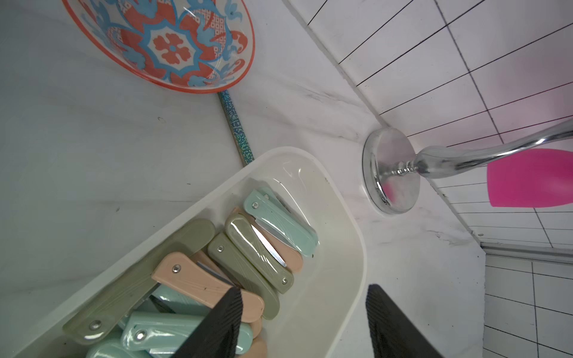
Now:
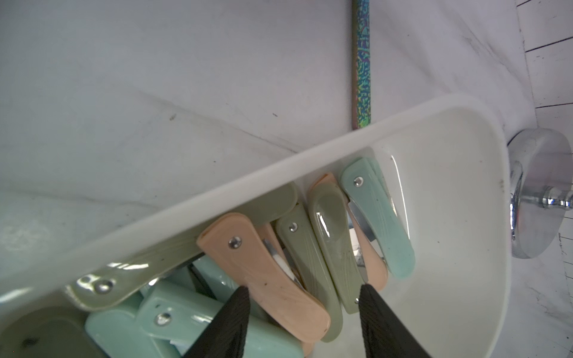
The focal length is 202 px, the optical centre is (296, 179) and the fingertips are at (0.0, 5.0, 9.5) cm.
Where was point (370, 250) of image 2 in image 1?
[284, 246]
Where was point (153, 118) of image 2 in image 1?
[105, 213]
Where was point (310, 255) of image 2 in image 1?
[239, 264]
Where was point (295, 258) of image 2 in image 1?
[229, 270]
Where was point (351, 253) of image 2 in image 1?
[269, 254]
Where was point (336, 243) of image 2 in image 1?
[255, 250]
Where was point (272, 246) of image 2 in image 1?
[206, 265]
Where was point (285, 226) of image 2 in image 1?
[214, 250]
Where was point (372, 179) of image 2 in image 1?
[263, 200]
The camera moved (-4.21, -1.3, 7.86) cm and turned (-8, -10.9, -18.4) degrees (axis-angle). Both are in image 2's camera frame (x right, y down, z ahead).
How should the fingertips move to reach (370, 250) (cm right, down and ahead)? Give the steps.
Same point in image 1: (284, 246)
Lens distortion: small
Corrected for the turn = (284, 246) rotated by (8, 10.9, 18.4) degrees = (306, 215)
Disparity in x = 306 − 370 = -64 px
Pixels from centre = 306 − 296 = 10 px
Depth = (focal length × move right − pixels from centre × move ahead) ÷ disparity = (202 × (-4.21) − 10 × 7.86) ÷ (-64) = (-850.42 − 78.6) ÷ (-64) = -929.02 ÷ (-64) = 14.5 cm
Right of the camera ≈ 5.4 cm
Down from the camera ≈ 4.8 cm
Offset = (right, down, depth) − fingertips = (5.4, 4.8, 14.5) − (0.0, 5.0, 9.5) = (5.4, -0.2, 5.0) cm
Would closing now pinch that exact spot? no
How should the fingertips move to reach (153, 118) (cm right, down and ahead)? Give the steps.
Same point in image 1: (105, 213)
Lens distortion: small, but non-square pixels can throw off triangulation
Depth by eye ≈ 9.4 cm
Right of the camera = (x − centre x) × depth ÷ focal length = (153 − 296) × 9.4 ÷ 202 = -6.7 cm
Down from the camera = (y − centre y) × depth ÷ focal length = (118 − 179) × 9.4 ÷ 202 = -2.8 cm
Offset = (right, down, depth) − fingertips = (-6.7, -2.8, 9.4) − (0.0, 5.0, 9.5) = (-6.7, -7.8, -0.1) cm
Would closing now pinch that exact spot? no
